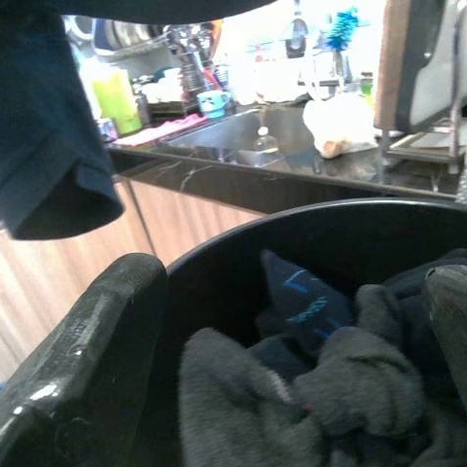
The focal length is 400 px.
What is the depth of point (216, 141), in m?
1.095
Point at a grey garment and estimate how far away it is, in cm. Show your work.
Pixel: (366, 386)
Endpoints: (329, 434), (397, 351)
Size in the image = √((397 − 329)² + (434 − 351)²) = 107 px
Physical size ≈ 5.0 cm
Distance = focal length × physical size / size in the image = 400 × 5.0 / 107 = 18.7 cm
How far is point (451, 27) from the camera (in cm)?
51.7
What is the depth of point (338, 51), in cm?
108.3
